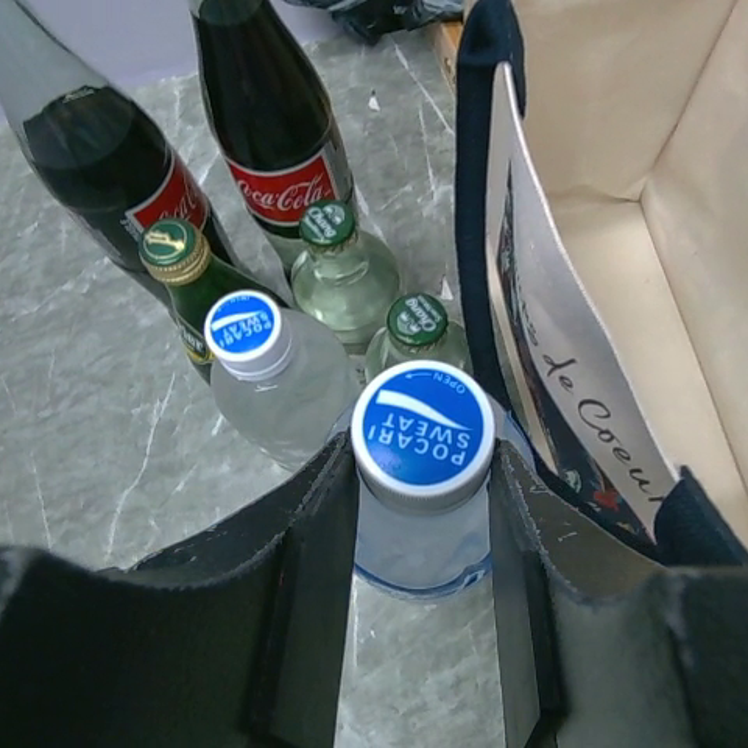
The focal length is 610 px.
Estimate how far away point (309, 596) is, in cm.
8.8
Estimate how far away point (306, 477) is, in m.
0.111
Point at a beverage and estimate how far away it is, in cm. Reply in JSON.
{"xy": [270, 116], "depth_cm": 28.0}
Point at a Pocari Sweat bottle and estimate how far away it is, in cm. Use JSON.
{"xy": [421, 416], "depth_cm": 12.4}
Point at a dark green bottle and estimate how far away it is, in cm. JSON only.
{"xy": [176, 253], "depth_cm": 26.5}
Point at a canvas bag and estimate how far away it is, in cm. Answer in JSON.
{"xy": [706, 229], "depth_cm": 40.6}
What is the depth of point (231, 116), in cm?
27.8
